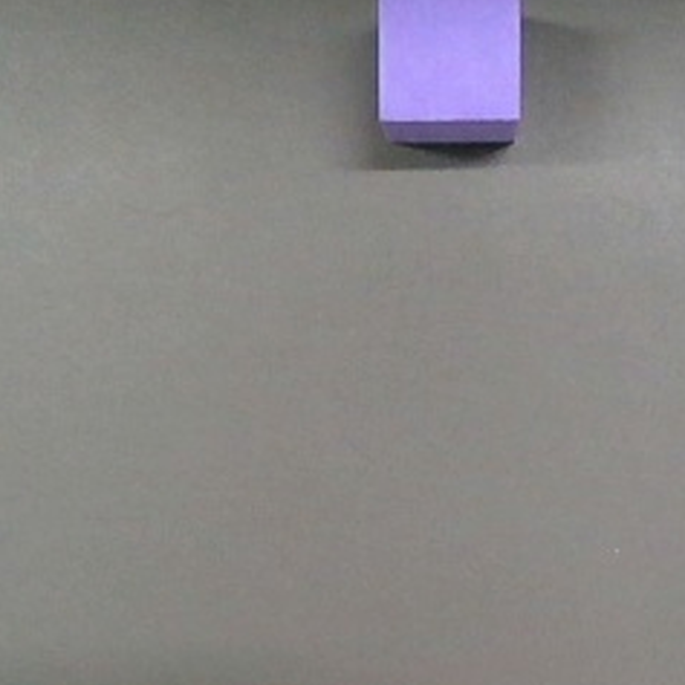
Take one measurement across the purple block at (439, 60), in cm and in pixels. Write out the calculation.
Real size ≈ 6.0 cm
Edge pixels: (380, 60), (518, 60)
Apparent size = 518 − 380 = 138 px
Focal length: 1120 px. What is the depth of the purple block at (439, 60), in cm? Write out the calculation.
Distance = focal length × real size ÷ apparent size = 1120 × 6.0 ÷ 138 = 48.7 cm
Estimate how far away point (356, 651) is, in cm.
57.6
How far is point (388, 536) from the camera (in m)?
0.567
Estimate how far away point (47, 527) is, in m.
0.572
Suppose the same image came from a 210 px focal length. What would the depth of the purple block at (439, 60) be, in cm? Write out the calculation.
Distance = focal length × real size ÷ apparent size = 210 × 6.0 ÷ 138 = 9.1 cm
